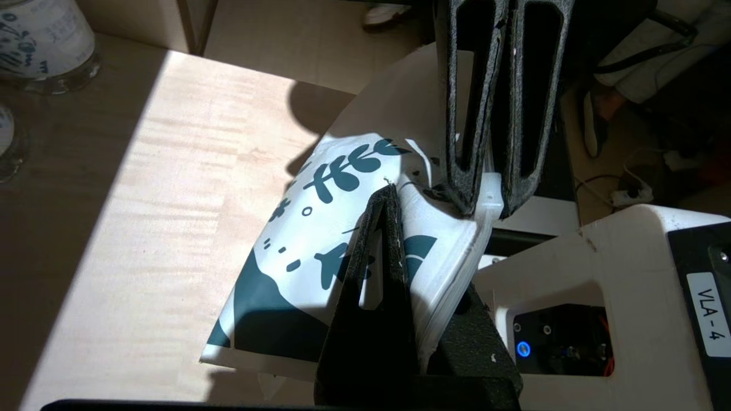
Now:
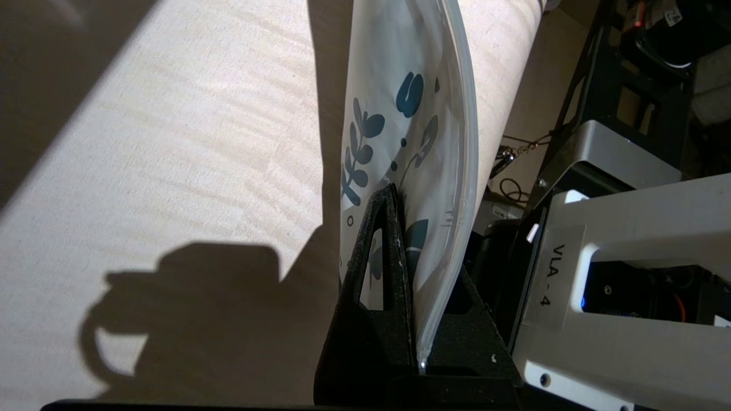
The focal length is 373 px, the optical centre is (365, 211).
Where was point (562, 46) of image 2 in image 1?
hidden
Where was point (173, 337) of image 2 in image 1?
out of view
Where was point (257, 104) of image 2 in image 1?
[159, 333]
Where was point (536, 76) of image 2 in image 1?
hidden
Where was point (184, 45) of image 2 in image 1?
[95, 312]
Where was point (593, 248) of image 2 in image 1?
[503, 310]
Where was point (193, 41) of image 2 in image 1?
[101, 306]
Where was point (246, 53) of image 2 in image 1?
[143, 298]
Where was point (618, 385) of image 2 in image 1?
out of view
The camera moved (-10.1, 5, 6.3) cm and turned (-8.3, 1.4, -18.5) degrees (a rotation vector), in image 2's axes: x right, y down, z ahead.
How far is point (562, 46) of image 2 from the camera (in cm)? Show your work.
Match in image 1: hidden, so can't triangulate
Estimated depth ≈ 141.6 cm
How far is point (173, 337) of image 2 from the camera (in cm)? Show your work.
Match in image 1: out of view, so can't triangulate
Estimated depth ≈ 15.6 cm
